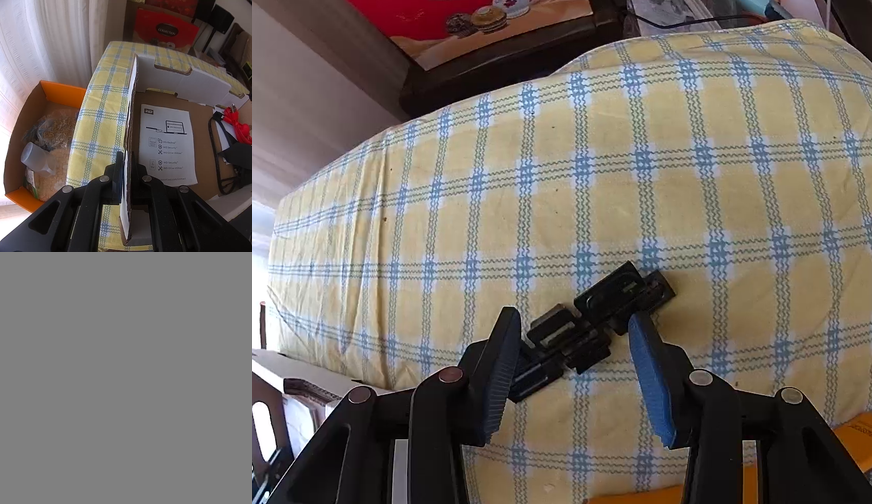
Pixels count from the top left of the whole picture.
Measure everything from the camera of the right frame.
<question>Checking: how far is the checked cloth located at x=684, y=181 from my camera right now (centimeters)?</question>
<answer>Somewhere near 13.3 cm.</answer>
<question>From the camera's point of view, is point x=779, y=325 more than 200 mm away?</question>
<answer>No.</answer>
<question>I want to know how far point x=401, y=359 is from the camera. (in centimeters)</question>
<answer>It's about 16.3 cm away.</answer>
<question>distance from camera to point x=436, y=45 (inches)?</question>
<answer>Roughly 16.7 in from the viewpoint.</answer>
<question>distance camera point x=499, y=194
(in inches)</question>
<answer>Roughly 6.4 in.</answer>
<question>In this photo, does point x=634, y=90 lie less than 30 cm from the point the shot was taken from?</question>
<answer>Yes.</answer>
